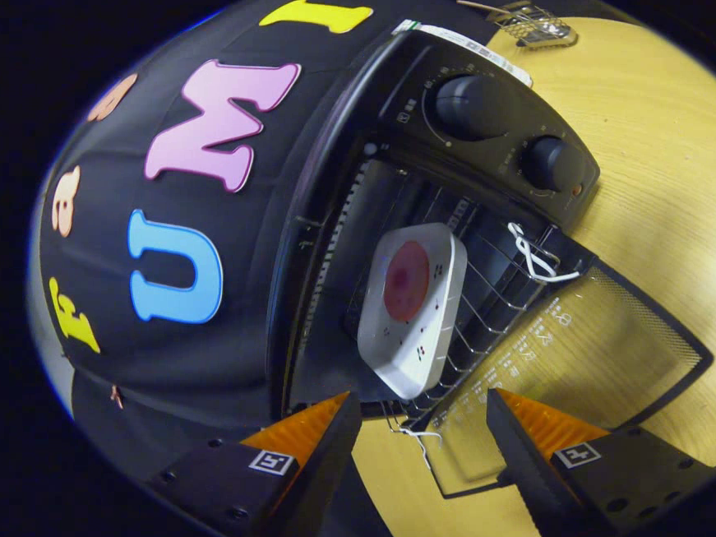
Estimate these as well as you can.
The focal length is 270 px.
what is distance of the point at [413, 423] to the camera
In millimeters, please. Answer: 231
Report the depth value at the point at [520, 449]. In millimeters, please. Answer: 67
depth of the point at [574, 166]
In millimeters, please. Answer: 102
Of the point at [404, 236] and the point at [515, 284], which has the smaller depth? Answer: point at [515, 284]
